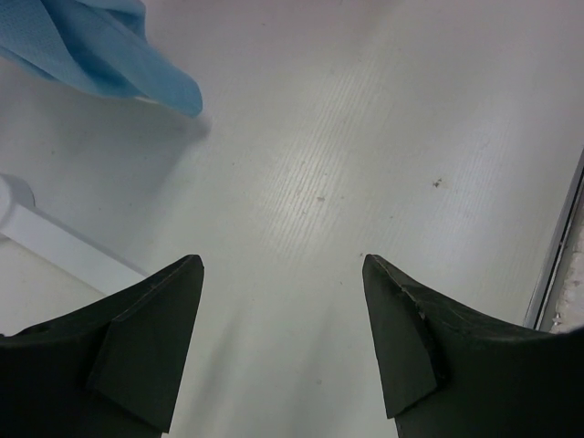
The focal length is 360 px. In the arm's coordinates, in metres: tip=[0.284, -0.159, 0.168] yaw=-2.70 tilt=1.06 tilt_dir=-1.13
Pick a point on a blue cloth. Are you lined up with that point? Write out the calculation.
Blue cloth: pixel (88, 45)
Going straight down, the gripper lands at: (288, 275)
Offset right in the image ~ -0.109 m
Offset up in the image ~ 0.123 m
Image right, in the arm's axes = (cos(yaw), sin(yaw)) = (cos(-2.70), sin(-2.70)) = (-0.904, -0.427)
Image up, in the arm's axes = (-sin(yaw), cos(yaw)) = (0.427, -0.904)
Move = offset right * image right + offset up * image up = -0.109 * (-0.904, -0.427) + 0.123 * (0.427, -0.904) = (0.151, -0.065) m
Target = tip + move = (0.284, -0.159) + (0.151, -0.065) = (0.435, -0.224) m
Length of the move = sqrt(0.151**2 + (-0.065)**2) = 0.164 m
Lined up (within 0.02 m)? 0.164 >= 0.02, so no
